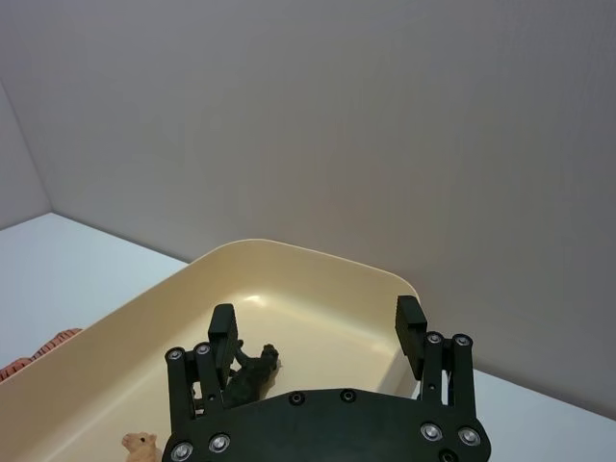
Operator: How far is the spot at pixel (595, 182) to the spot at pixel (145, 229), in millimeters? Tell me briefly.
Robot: Straight line: 574 mm.
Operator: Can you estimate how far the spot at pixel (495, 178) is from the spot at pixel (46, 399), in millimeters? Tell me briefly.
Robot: Roughly 399 mm in a straight line.
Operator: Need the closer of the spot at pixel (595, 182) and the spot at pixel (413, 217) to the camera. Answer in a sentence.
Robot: The spot at pixel (595, 182) sits closer.
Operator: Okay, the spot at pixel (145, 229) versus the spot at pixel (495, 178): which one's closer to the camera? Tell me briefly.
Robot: Closer: the spot at pixel (495, 178)
